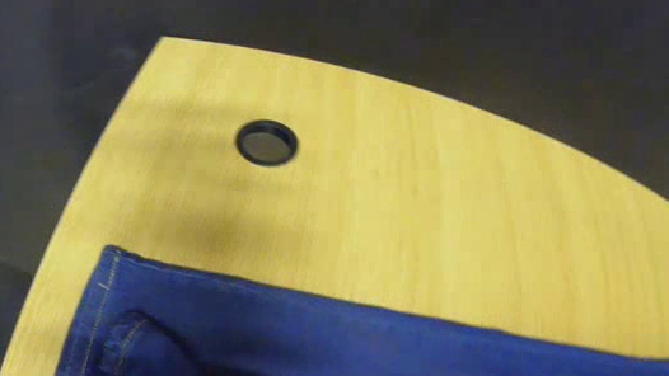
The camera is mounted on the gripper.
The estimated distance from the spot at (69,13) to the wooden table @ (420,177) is 440 millimetres.
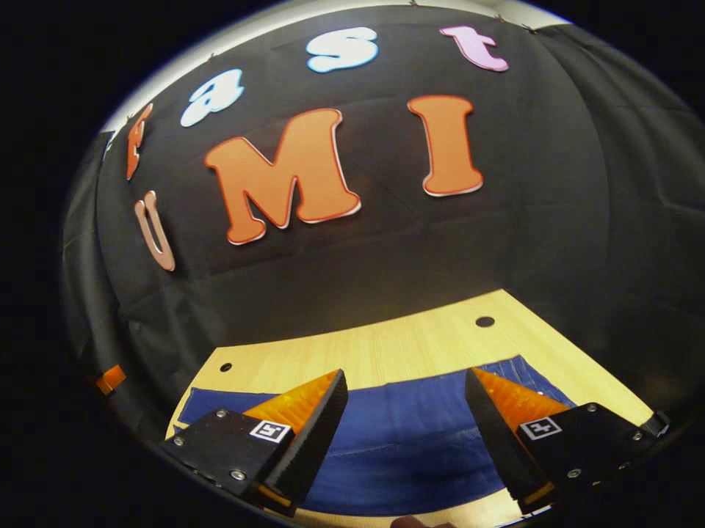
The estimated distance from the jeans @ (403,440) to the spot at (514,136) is 863 millimetres.
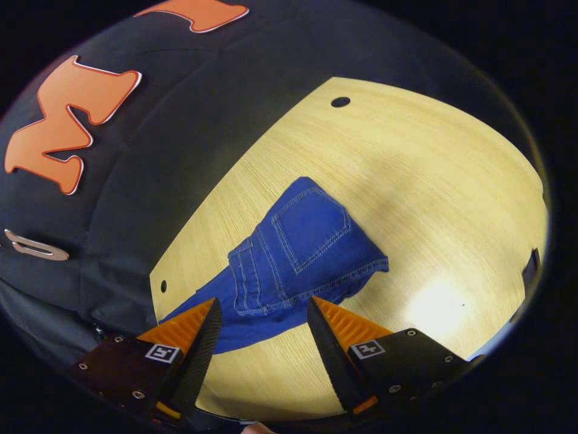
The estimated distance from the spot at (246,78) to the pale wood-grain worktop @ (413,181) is 438 millimetres.
